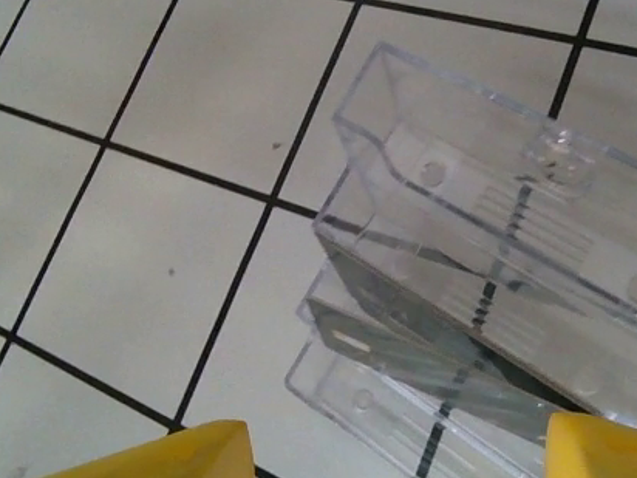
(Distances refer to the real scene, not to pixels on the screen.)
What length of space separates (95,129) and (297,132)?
0.111 meters

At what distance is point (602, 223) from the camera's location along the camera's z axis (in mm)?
209

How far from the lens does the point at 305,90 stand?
0.890 feet

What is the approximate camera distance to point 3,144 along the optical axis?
0.333m

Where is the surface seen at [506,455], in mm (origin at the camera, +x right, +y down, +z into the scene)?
(64, 73, 202)

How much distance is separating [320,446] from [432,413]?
0.044 m

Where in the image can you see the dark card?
[405, 319]

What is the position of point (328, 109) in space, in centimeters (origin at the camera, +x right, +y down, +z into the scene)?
(0.5, -5.6, 26.5)

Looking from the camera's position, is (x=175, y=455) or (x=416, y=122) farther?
(x=416, y=122)

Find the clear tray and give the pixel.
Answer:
[506,211]

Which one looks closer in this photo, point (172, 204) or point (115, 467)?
point (115, 467)

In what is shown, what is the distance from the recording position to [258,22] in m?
0.291

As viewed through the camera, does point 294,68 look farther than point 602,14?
Yes

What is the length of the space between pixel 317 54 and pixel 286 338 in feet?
0.412

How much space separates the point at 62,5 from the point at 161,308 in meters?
0.189

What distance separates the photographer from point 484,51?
0.243m

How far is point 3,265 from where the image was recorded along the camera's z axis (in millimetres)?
311

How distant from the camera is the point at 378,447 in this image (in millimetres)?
220

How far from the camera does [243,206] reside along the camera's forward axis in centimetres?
26.8
